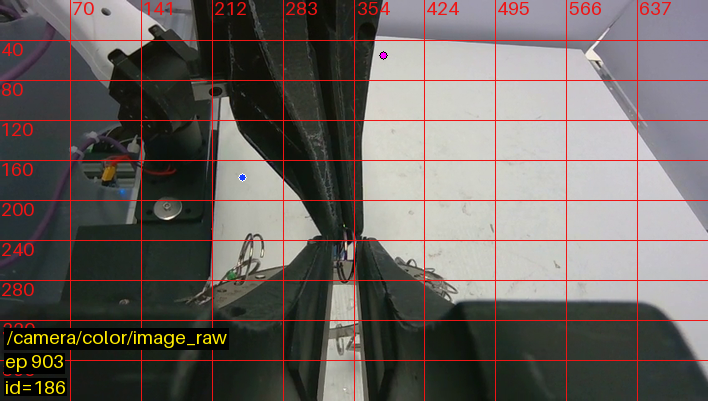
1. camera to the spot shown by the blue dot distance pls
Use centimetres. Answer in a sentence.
The depth is 44.7 cm.
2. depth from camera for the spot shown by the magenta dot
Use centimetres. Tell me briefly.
About 62.3 cm from the camera.
